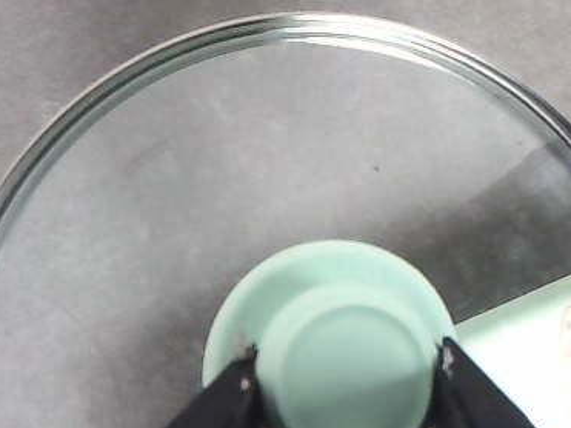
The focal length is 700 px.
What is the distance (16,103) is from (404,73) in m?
0.20

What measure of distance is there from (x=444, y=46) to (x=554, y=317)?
0.440 ft

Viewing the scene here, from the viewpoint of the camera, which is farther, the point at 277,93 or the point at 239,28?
the point at 277,93

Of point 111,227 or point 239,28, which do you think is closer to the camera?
point 239,28

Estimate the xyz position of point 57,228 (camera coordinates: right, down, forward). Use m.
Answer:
(-0.110, 0.007, 0.354)

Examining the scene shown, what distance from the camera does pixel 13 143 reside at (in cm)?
36.0

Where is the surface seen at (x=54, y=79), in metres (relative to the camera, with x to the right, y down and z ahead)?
(-0.116, -0.068, 0.365)

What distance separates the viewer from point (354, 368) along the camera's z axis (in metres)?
0.11

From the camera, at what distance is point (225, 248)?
35.3 cm

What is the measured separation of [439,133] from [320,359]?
10.70 inches

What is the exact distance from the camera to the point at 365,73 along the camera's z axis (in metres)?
0.37

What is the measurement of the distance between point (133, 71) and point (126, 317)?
0.21 meters

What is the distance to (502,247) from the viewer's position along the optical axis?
13.86 inches

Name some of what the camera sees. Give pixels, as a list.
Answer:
- glass lid [230, 167]

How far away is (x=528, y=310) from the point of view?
26.2 cm

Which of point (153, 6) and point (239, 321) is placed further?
point (153, 6)

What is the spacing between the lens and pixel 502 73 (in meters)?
0.16

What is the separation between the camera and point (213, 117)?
14.22 inches
